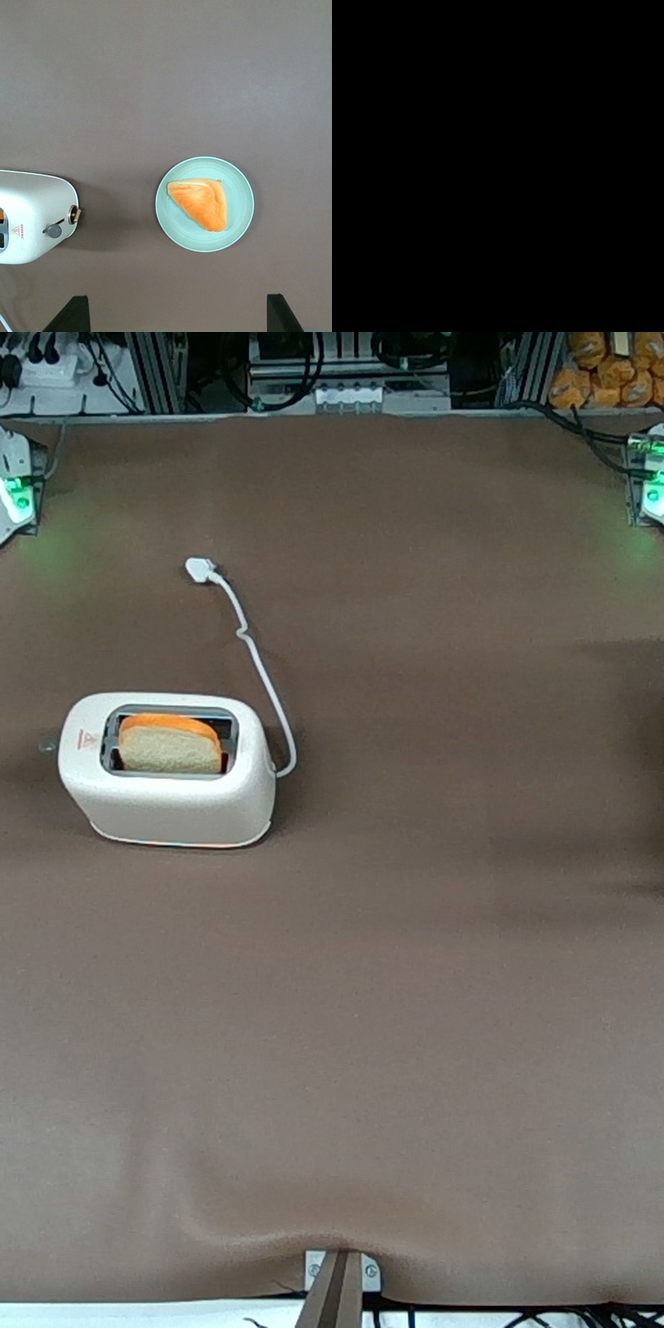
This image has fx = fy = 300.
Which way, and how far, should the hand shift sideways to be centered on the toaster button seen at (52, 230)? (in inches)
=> left: 9.4 inches
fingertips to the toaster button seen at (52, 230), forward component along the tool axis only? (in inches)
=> 13.4 inches
